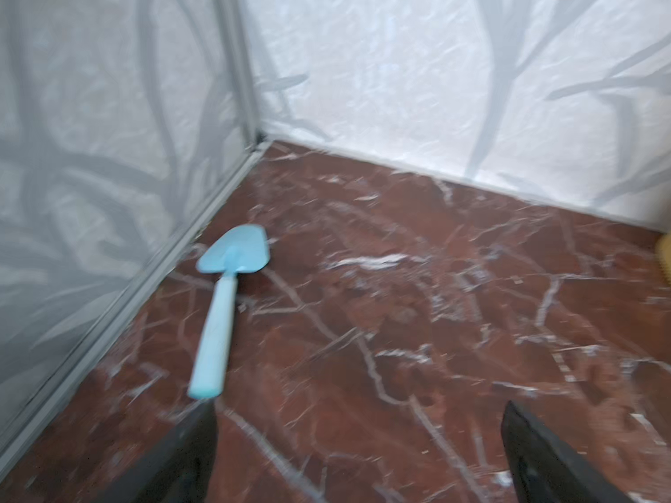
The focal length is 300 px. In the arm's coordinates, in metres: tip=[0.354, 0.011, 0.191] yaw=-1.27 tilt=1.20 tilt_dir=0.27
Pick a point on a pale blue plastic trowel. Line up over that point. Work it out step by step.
Pale blue plastic trowel: pixel (221, 303)
Spot straight below the gripper: (336, 492)
Gap right in the picture: about -0.118 m
Gap up in the picture: about 0.134 m
Picture right, in the arm's axes = (cos(yaw), sin(yaw)) = (cos(-1.27), sin(-1.27)) = (0.296, -0.955)
Picture up, in the arm's axes = (-sin(yaw), cos(yaw)) = (0.955, 0.296)
Move = gap right * picture right + gap up * picture up = -0.118 * (0.296, -0.955) + 0.134 * (0.955, 0.296) = (0.093, 0.152) m
New position = tip + move = (0.354, 0.011) + (0.093, 0.152) = (0.447, 0.163) m
Length of the move = sqrt(0.093^2 + 0.152^2) = 0.178 m
Already lined up (within 0.02 m)? 0.178 >= 0.02, so no
